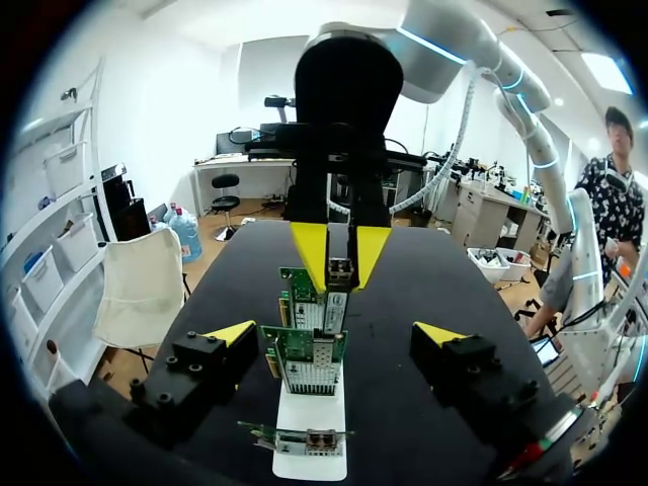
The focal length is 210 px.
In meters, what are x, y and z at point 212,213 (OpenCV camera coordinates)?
(-1.718, -0.488, 2.643)

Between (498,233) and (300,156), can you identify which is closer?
(300,156)

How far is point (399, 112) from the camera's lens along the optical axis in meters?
2.426

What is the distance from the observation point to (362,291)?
410mm

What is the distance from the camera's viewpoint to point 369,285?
424 millimetres

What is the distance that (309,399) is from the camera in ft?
0.704

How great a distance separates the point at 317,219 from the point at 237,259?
40.0cm

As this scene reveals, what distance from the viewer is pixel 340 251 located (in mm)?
527

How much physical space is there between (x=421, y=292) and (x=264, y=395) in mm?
347

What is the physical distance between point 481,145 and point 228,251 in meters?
3.363

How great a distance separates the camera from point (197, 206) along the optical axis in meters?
2.458

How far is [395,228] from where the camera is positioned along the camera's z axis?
2.164 ft

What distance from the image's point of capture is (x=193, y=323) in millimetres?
296

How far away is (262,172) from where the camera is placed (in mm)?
2805

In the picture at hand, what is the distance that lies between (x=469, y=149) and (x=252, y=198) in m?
3.318

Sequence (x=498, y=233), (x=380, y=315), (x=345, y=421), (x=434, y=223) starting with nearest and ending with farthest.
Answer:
(x=345, y=421), (x=380, y=315), (x=498, y=233), (x=434, y=223)

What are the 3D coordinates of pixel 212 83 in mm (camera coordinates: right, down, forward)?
(-1729, -2339, 1976)

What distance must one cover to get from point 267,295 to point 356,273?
0.296 meters

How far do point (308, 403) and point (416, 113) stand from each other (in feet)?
10.688

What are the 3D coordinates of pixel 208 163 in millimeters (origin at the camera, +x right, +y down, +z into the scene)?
(-1566, -1050, 2178)

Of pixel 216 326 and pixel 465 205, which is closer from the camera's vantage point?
pixel 216 326

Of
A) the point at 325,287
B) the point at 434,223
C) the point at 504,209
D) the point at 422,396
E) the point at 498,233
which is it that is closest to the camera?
the point at 325,287

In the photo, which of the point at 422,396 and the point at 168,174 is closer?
the point at 422,396
